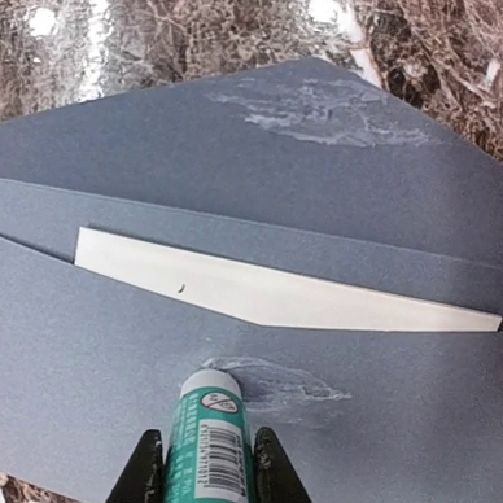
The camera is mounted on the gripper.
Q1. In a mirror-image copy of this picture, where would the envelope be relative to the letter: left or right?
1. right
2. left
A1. 1.

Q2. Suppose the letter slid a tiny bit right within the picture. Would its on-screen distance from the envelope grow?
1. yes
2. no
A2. 1.

